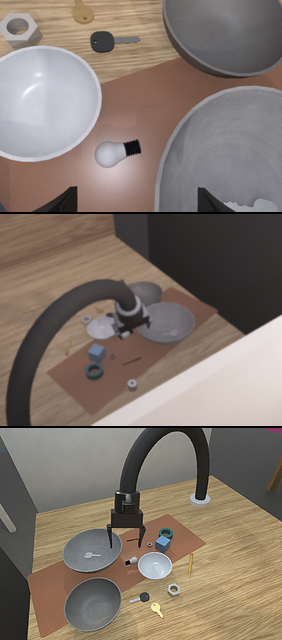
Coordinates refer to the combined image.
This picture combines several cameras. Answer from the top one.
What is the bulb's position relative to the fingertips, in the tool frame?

1.9 cm left / 2.5 cm up / 3.0 cm forward

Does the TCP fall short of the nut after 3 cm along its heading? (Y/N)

Y

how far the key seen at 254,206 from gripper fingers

12.1 cm

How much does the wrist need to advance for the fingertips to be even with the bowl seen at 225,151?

6.3 cm

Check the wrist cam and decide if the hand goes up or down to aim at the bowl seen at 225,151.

up

